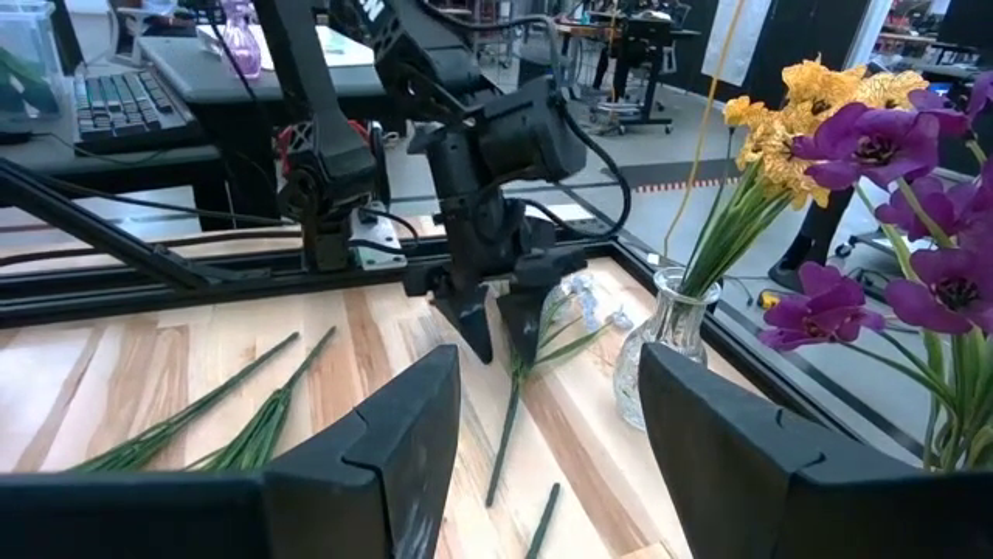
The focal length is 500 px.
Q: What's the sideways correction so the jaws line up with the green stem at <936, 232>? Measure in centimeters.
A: right by 12.4 centimeters
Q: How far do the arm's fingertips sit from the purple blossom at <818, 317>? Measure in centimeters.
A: approx. 10.4 centimeters
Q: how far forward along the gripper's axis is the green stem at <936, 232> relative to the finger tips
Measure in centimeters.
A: approx. 5.4 centimeters
